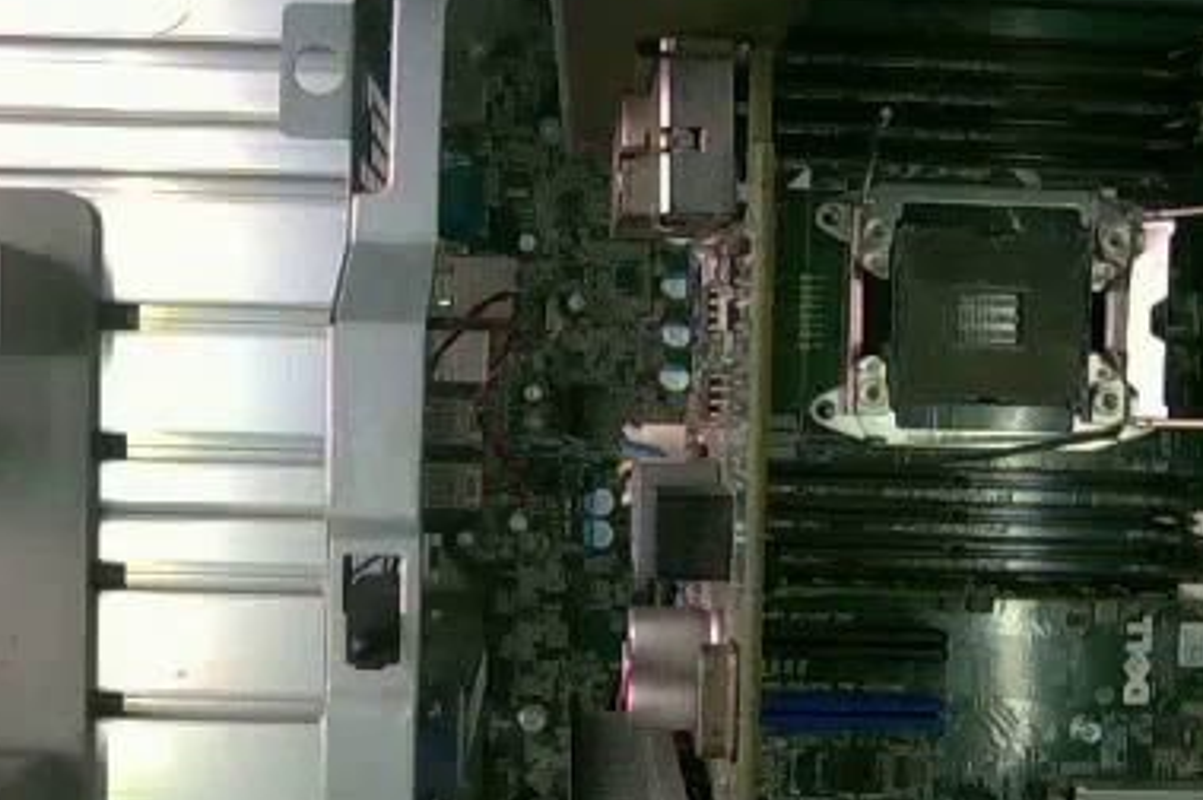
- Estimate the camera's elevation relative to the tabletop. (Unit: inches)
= 14.7
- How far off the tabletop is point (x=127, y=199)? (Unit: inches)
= 0.0
